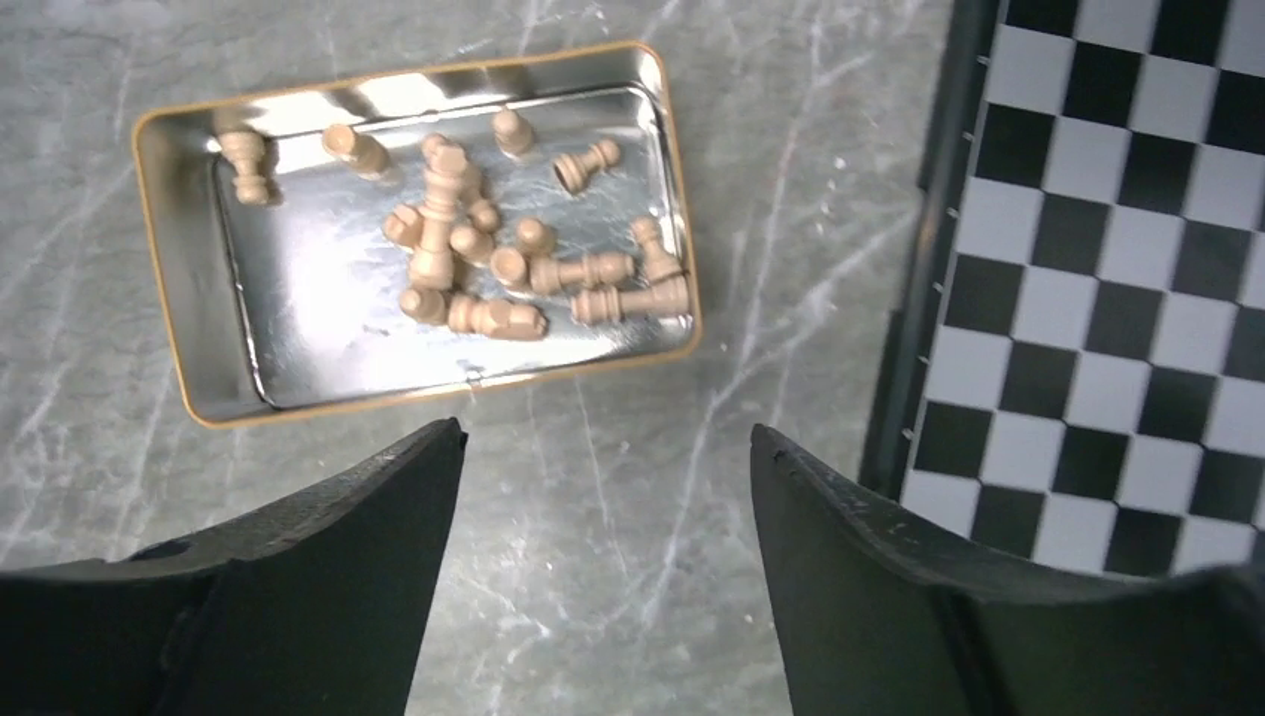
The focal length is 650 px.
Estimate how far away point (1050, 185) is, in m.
0.269
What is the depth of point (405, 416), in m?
0.284
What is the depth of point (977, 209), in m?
0.268
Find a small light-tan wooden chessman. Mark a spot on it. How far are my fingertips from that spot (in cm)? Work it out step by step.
Where the fingertips would meet: pixel (604, 437), depth ≈ 14.9 cm
Small light-tan wooden chessman: pixel (578, 167), depth ≈ 26.3 cm
Ahead = object depth − fingertip depth = 26.3 − 14.9 = 11.4 cm
Right of the fingertips ≈ -1.5 cm
Down from the fingertips ≈ -9.7 cm
Straight-line distance = √(ahead² + right² + down²) = √(11.4² + (-1.5)² + (-9.7)²) = 15.0 cm
